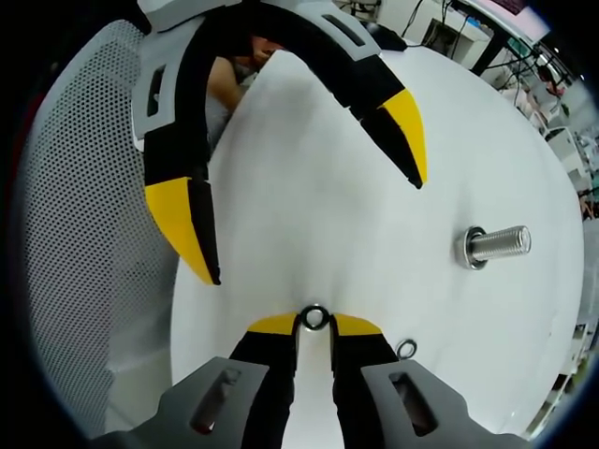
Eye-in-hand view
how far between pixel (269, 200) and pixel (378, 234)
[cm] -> about 7.7cm
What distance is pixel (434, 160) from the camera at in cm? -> about 13.9cm
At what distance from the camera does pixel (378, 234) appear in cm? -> about 12.8cm
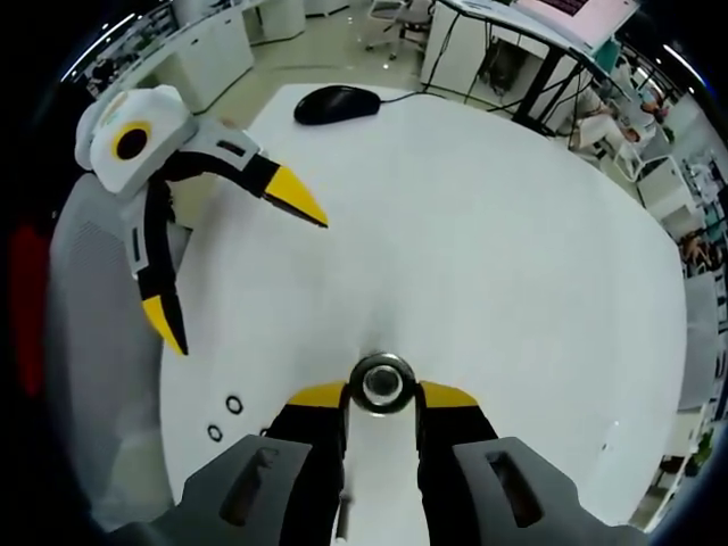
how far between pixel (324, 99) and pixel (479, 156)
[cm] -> about 20.3cm
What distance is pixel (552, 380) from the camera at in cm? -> about 18.6cm
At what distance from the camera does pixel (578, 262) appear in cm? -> about 22.0cm
